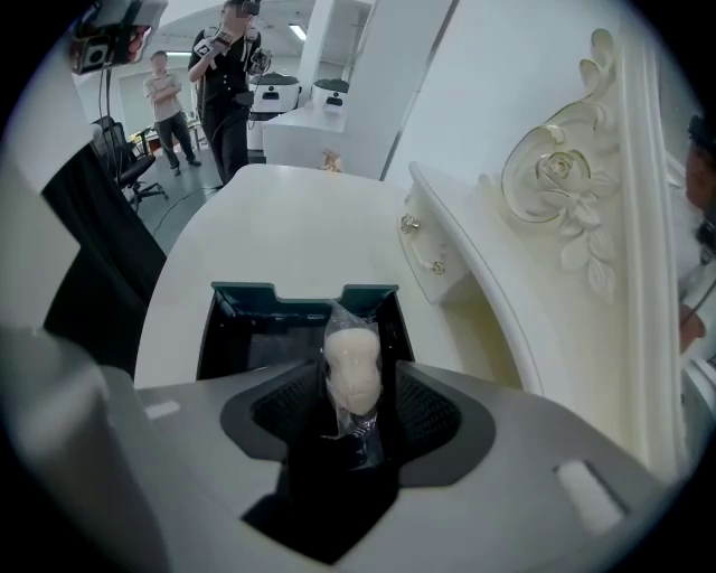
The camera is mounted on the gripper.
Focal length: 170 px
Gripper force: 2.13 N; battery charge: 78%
Is the dark open box at x=241, y=331 nearer to the camera than the cream vanity table at x=280, y=241, or the other way round?
Answer:
The dark open box.
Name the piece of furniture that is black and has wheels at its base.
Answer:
An office chair
Range to pixel x=463, y=199?
Answer:
7.4 inches.
What's the z-distance of pixel x=258, y=329 from the camera?
Answer:
5.5 inches.
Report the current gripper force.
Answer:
The gripper force is 2.13 N.
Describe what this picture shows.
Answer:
A gripper holds a pale item in clear plastic near a dark open box on a cream table with ornate carved trim, while people stand in the room behind.
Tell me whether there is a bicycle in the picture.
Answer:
No, there isn't.
